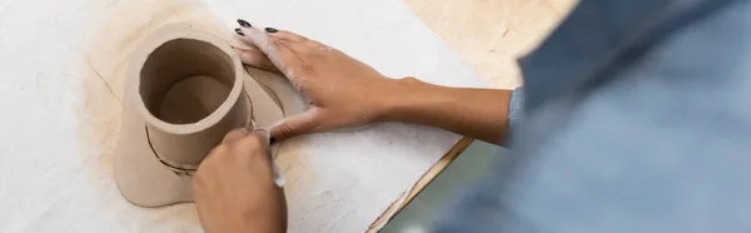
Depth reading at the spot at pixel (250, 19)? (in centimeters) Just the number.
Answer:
121.4
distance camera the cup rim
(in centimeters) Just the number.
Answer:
100.8
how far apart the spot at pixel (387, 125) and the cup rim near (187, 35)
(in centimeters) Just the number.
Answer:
27.3
